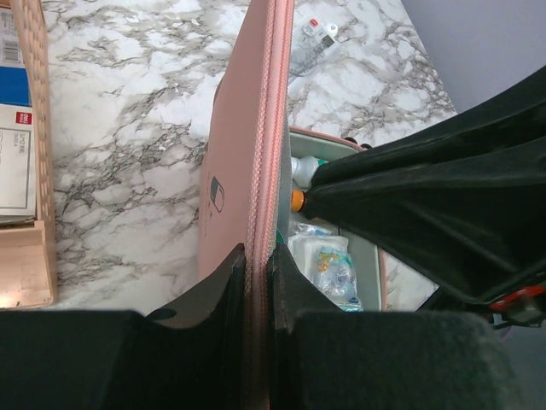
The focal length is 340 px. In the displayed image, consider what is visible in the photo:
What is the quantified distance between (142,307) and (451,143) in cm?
35.3

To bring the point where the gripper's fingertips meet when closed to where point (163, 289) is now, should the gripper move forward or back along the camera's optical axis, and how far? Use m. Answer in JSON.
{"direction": "forward", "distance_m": 0.234}

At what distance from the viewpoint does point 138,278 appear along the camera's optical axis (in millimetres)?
375

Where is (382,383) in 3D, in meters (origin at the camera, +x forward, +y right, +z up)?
(0.030, 0.010, -0.015)

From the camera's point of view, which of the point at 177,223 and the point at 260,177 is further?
the point at 177,223

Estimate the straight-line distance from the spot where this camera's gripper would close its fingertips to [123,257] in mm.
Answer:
278

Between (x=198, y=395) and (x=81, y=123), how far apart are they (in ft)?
1.329

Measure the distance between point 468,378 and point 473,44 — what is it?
856 millimetres

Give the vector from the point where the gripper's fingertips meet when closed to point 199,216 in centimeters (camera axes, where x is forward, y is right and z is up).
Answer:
(26.7, -8.9, 1.0)

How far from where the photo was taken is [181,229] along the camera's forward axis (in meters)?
0.408

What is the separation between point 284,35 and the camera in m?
0.140

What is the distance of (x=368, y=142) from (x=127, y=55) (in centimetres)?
40.0

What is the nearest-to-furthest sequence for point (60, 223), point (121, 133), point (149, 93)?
point (60, 223) < point (121, 133) < point (149, 93)

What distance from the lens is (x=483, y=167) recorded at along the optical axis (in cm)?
10.8

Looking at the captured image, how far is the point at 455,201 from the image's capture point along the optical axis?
11.9 centimetres

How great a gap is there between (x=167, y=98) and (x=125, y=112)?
0.057 metres

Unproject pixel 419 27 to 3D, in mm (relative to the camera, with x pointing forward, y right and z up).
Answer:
(761, 329, 417)

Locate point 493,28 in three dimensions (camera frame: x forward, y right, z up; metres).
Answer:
(0.660, 0.434, 0.360)

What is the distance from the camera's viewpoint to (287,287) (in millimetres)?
93

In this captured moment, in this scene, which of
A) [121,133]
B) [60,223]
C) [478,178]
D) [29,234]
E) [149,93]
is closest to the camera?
[478,178]

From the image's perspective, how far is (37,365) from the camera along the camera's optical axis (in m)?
0.030

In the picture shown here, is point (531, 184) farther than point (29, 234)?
No

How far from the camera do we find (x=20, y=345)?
0.031m

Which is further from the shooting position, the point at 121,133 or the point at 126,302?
the point at 121,133

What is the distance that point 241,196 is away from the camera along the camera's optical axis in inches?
5.64

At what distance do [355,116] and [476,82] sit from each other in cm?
34.0

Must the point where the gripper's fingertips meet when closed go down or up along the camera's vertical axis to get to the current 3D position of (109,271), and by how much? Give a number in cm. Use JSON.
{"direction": "down", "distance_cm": 4.9}
